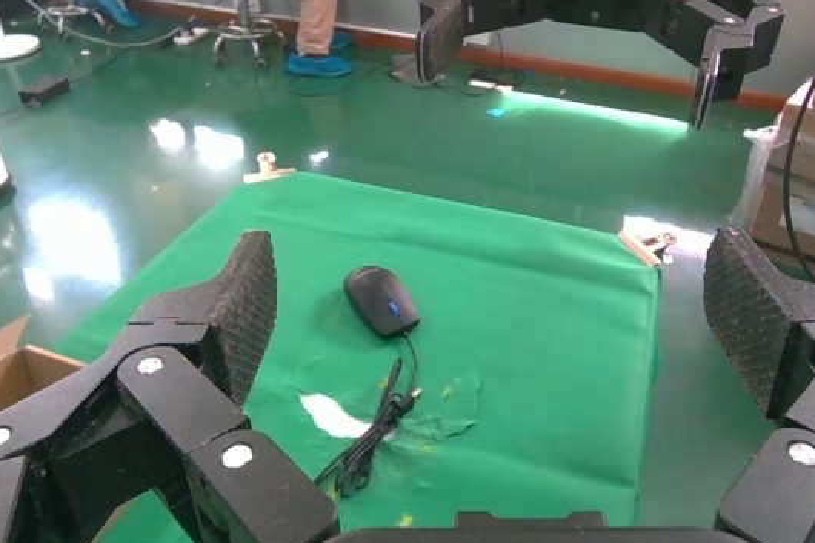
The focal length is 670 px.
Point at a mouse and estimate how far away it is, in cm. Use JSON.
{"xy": [383, 305], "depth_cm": 71.6}
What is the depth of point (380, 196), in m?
0.943
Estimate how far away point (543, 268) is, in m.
0.823
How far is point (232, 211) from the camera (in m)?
0.901
